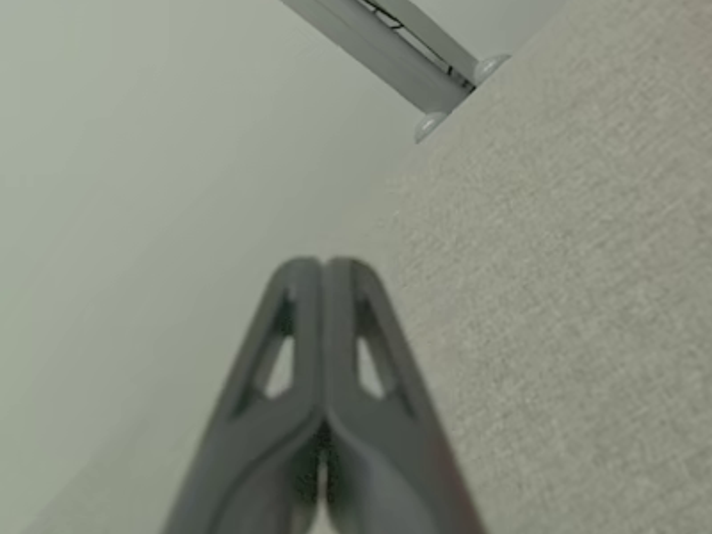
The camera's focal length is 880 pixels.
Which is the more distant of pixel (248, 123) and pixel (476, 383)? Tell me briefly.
For pixel (248, 123) versus pixel (476, 383), the deeper object is pixel (248, 123).
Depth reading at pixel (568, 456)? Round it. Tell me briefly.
Seen from the camera, pixel (568, 456) lies at a depth of 23 cm.
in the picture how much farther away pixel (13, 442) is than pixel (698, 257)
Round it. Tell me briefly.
From the viewpoint, pixel (13, 442) is farther than pixel (698, 257) by approximately 76 cm.
